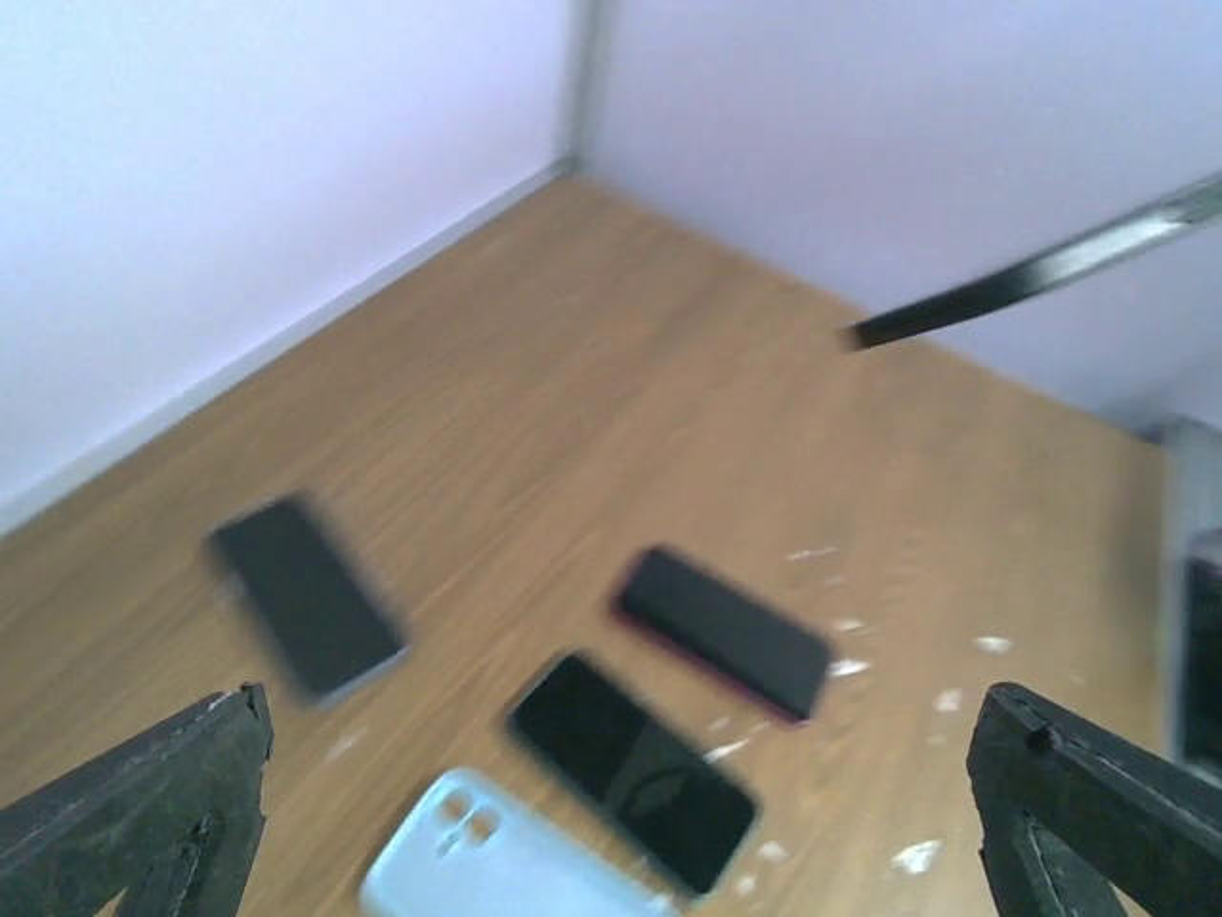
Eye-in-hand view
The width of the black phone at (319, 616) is 0.061 meters.
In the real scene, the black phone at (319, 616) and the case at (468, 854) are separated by 0.166 meters, point to point.
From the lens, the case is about 0.388 meters away.
